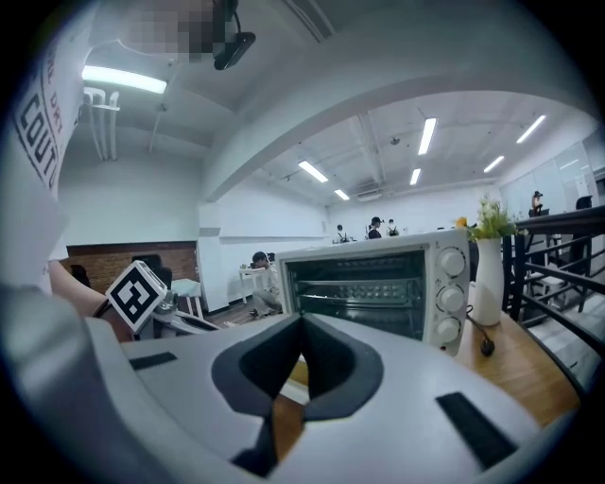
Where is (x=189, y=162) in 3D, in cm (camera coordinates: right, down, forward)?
(-229.3, -161.1, 214.3)

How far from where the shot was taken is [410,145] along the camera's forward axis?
9.921 ft

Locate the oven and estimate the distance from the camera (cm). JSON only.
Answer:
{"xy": [377, 284], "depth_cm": 27.5}

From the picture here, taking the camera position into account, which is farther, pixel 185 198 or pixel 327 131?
pixel 327 131

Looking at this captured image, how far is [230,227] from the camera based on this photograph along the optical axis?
2.87 metres

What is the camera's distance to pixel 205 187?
221.1 cm

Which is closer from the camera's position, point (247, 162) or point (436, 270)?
point (436, 270)

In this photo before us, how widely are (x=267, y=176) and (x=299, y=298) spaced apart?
12.870 feet

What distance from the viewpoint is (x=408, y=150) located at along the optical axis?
3287 millimetres

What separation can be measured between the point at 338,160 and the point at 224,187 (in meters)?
3.23

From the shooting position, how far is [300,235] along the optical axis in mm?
4797

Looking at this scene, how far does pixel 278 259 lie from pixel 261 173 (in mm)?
3748

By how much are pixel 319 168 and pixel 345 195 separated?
5.439 feet

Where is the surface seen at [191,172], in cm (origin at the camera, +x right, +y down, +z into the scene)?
(-222.5, -138.5, 218.7)

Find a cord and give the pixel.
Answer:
[485, 347]

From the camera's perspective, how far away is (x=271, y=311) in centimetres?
203.9

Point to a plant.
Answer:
[490, 273]

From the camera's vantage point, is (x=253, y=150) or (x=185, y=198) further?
(x=185, y=198)

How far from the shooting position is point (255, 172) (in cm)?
334.3

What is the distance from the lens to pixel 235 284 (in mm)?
2881
